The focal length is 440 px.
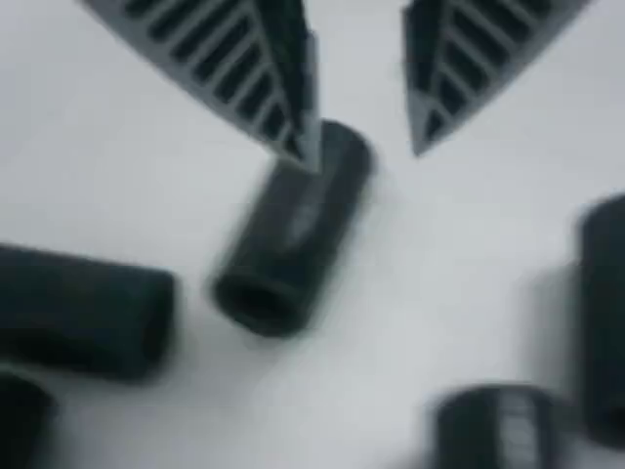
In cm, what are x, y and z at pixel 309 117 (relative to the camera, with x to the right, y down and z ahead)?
(0.1, -2.5, 10.2)

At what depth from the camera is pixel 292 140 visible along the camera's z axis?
0.332ft

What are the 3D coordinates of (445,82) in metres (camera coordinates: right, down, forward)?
(0.025, -0.026, 0.079)

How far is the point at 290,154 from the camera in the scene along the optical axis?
0.332 ft

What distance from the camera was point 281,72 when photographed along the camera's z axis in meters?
0.09

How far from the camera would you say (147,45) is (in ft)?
0.23

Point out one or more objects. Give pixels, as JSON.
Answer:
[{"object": "black sleeve", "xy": [288, 245]}]

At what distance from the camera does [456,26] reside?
0.224 ft

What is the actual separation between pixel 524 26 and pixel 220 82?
0.167 ft

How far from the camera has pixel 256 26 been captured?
7.7 centimetres

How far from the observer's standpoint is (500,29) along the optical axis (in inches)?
2.57

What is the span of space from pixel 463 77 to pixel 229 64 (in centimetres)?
4.1

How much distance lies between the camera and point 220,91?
84 mm
